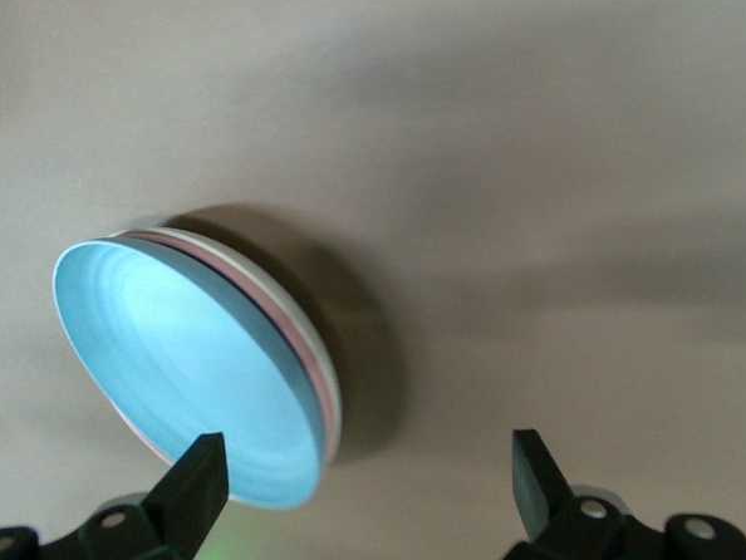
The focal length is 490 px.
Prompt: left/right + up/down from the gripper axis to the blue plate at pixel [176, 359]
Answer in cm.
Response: 14.4 left; 2.8 down

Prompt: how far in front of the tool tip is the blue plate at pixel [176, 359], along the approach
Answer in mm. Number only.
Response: 167

